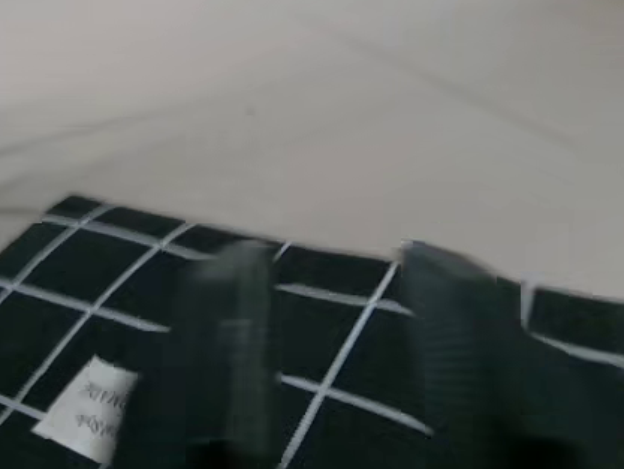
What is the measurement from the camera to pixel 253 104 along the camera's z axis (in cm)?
32.1

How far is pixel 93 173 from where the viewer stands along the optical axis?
0.911 ft

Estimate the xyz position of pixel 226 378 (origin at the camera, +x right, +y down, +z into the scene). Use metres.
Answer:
(-0.009, 0.015, 0.064)

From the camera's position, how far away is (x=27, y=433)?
16.7 cm

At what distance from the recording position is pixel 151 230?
0.759 ft

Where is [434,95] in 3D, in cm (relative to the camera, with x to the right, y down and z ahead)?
(6.5, -7.4, 31.3)

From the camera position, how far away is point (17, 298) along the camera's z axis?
0.21 metres

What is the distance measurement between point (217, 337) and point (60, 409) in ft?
0.42

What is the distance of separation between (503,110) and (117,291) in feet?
0.67

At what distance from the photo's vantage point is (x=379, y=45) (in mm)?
366

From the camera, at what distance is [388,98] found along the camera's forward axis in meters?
0.31

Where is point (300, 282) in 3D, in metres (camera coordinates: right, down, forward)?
(-0.004, 0.016, 0.206)

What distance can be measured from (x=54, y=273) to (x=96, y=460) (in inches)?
3.21

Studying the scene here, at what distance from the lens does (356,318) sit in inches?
7.48

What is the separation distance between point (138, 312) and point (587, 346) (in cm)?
14.1

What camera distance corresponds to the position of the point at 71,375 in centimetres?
18.0
